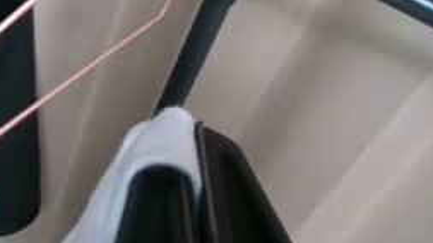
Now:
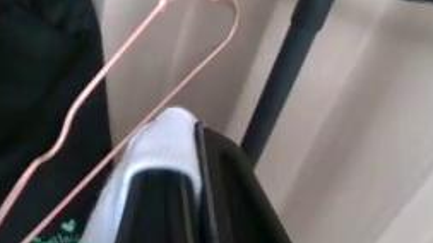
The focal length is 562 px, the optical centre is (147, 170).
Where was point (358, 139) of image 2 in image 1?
[283, 131]
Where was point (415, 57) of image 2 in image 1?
[342, 53]
